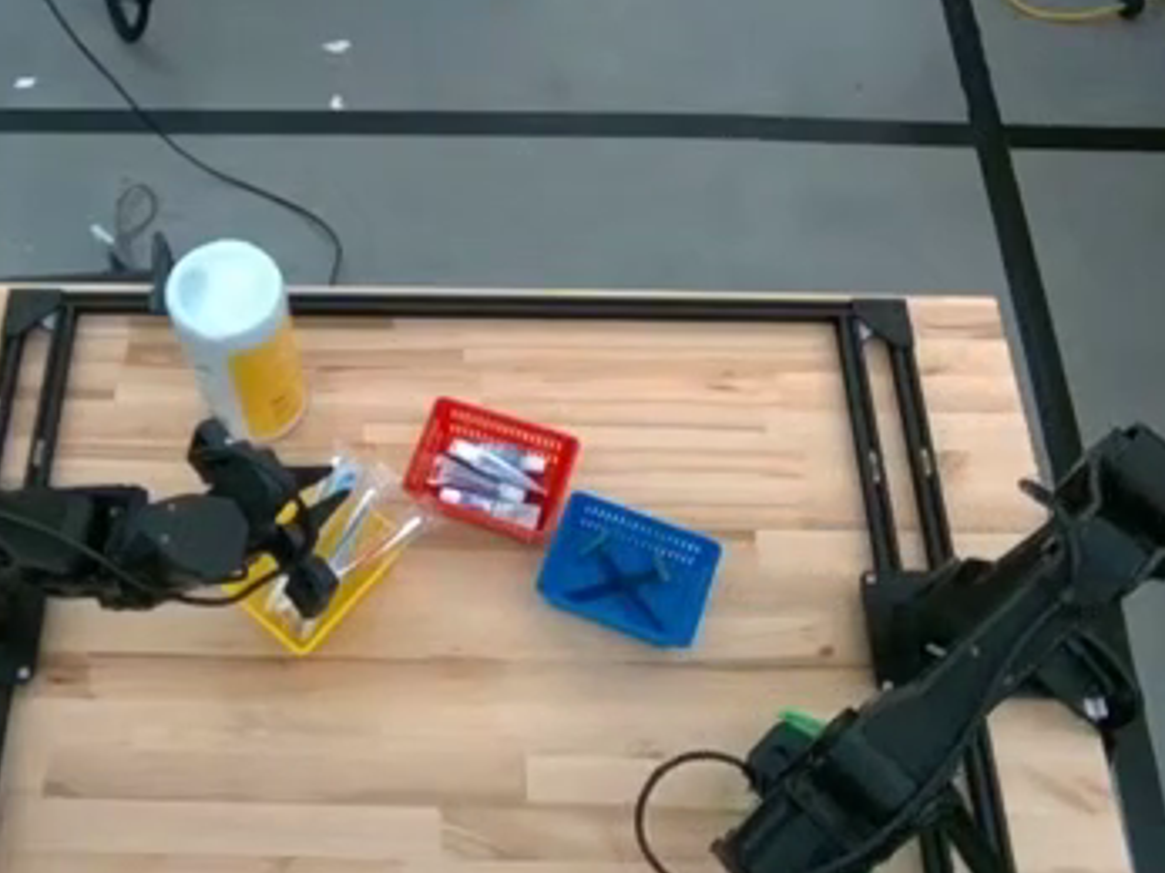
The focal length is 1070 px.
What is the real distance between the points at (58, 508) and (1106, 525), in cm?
68.1
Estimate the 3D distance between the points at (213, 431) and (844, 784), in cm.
53.3
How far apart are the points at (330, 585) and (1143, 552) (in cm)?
53.8
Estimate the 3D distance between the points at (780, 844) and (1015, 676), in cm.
18.0
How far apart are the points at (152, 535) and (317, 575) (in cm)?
14.8
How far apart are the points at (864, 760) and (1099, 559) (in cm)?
18.1
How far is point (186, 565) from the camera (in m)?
0.72
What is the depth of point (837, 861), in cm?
79.8
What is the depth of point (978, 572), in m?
0.88
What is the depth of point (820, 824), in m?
0.69
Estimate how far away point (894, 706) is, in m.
0.65
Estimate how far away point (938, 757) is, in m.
0.64
